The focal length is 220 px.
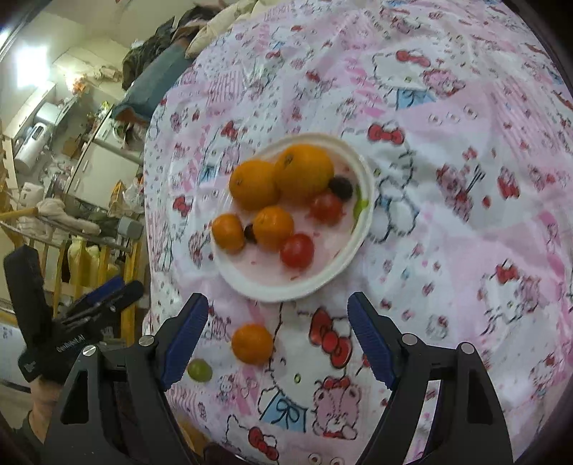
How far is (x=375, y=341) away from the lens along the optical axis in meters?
0.076

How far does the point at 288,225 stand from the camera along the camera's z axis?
222 mm

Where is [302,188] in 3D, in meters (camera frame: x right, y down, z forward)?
(0.024, -0.048, 0.210)

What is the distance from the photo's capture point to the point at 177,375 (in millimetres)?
67

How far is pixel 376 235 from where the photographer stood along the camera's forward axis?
0.180 m

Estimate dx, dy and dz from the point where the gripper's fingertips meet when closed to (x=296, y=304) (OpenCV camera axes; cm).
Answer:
(1.7, 2.9, 8.2)

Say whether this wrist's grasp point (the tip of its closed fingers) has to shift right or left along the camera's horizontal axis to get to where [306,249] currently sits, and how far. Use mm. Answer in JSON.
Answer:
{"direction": "right", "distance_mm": 25}

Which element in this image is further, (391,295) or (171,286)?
(171,286)

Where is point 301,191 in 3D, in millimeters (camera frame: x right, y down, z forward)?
(23, -46, 212)

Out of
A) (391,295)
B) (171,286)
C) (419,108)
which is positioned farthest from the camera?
(171,286)

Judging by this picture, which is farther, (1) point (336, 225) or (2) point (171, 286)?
(2) point (171, 286)

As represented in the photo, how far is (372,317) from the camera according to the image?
0.085 metres

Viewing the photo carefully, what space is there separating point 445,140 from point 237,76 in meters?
0.453

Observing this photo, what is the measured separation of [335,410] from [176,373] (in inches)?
5.94

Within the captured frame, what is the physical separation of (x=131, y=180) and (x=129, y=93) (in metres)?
2.234

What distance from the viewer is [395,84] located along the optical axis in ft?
0.650

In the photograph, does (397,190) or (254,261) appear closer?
(397,190)

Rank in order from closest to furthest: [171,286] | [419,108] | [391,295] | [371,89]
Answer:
[391,295], [419,108], [371,89], [171,286]

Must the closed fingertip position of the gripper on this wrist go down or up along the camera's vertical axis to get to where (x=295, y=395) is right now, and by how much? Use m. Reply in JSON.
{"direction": "down", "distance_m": 0.112}

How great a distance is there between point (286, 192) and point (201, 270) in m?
0.165

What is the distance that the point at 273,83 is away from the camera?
31.9cm

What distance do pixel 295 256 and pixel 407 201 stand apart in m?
0.115

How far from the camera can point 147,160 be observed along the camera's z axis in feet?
1.440

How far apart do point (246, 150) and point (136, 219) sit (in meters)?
1.969

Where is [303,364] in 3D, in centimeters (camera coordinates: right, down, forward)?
(2.4, 11.9, 18.4)

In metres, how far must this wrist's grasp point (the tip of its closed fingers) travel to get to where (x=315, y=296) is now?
0.080

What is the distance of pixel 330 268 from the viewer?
0.590 feet
